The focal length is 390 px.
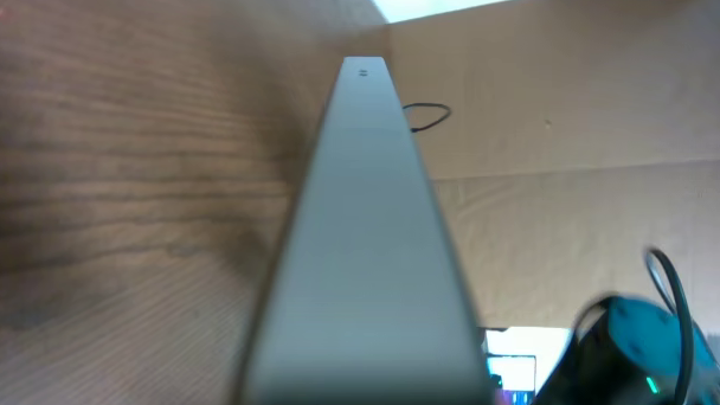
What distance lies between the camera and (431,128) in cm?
100.3

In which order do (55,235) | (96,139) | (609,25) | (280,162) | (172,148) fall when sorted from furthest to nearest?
(609,25) > (280,162) > (172,148) > (96,139) > (55,235)

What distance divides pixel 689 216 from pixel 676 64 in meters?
0.342

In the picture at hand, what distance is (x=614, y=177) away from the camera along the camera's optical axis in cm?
89.4

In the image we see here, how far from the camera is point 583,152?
0.906 metres

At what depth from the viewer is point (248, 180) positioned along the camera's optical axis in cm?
30.9

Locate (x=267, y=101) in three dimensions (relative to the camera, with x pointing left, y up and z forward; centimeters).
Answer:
(8.4, 9.1, 34.7)

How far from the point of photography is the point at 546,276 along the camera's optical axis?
97.3 cm

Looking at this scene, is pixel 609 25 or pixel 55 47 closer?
pixel 55 47

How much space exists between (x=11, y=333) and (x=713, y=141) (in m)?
1.149

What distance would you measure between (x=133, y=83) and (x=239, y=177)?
10.6 centimetres

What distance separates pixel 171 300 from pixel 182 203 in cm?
5.8

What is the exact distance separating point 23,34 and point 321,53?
373 millimetres

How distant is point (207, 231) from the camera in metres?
0.259

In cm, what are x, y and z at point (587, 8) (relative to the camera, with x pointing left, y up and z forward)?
(-52.2, 44.4, 86.2)

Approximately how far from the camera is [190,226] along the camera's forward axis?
0.796 feet

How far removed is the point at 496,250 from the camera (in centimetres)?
99.9

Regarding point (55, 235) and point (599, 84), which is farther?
point (599, 84)

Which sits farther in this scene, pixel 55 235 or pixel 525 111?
pixel 525 111

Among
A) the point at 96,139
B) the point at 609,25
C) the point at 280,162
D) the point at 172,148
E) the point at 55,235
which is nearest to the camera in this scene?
the point at 55,235

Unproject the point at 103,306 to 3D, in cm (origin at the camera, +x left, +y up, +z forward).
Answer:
(12.1, -4.9, 18.2)

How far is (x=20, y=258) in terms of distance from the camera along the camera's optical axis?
5.91 inches

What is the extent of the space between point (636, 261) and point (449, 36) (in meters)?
0.715
